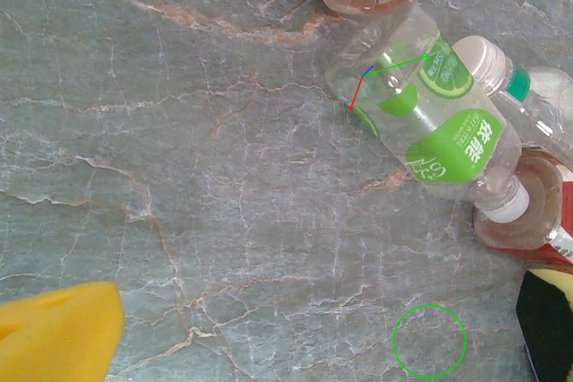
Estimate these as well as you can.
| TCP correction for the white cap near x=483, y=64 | Right by 102 millimeters, up by 7 millimeters. |
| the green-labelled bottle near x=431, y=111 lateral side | Right. |
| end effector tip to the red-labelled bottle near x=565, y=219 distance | 225 millimeters. |
